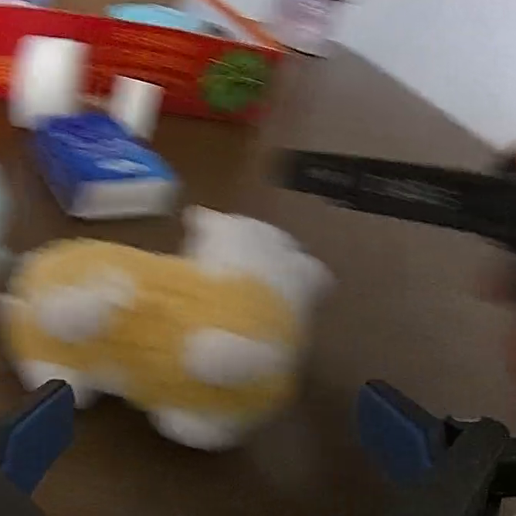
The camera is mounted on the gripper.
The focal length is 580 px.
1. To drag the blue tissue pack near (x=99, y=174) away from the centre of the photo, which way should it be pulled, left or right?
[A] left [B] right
A
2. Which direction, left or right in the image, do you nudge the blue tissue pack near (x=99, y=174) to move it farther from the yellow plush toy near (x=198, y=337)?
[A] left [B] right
A
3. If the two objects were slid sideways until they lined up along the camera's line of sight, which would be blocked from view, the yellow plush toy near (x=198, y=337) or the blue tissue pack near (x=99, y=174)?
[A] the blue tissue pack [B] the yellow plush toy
A
